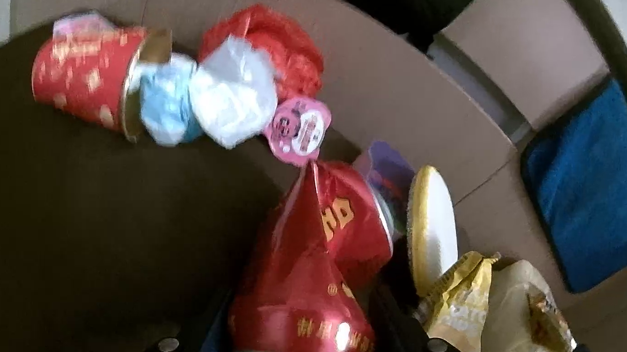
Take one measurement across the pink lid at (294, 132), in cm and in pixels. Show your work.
Physical size ≈ 5.3 cm
Edges: (283, 162), (309, 97)
Size in pixels = sqrt((309 - 283)^2 + (162 - 97)^2) = 70 px
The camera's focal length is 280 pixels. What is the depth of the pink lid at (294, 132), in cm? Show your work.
Distance = focal length * physical size / size in pixels = 280 * 5.3 / 70 = 21.2 cm
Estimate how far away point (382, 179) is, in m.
0.201
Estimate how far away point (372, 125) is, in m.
0.263
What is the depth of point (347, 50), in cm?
21.9
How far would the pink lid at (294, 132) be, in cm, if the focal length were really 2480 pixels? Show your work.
Distance = focal length * physical size / size in pixels = 2480 * 5.3 / 70 = 187.8 cm
